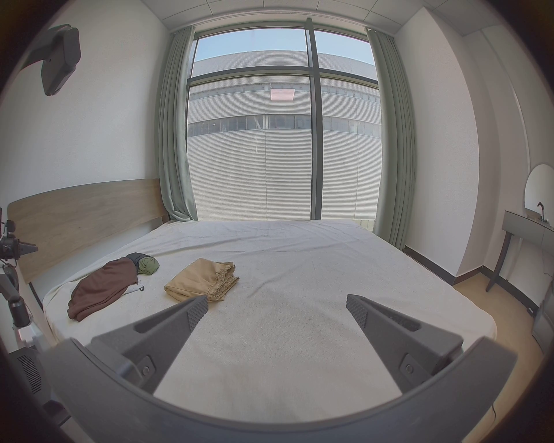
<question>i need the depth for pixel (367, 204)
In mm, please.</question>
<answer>1500 mm</answer>
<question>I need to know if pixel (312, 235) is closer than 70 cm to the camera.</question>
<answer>no</answer>
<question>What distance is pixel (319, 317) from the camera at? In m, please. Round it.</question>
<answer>0.39 m</answer>
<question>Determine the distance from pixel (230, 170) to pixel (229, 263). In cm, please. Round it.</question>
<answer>114 cm</answer>
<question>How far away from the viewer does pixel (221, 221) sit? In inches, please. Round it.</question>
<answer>57 in</answer>
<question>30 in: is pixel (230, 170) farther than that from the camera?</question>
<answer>yes</answer>
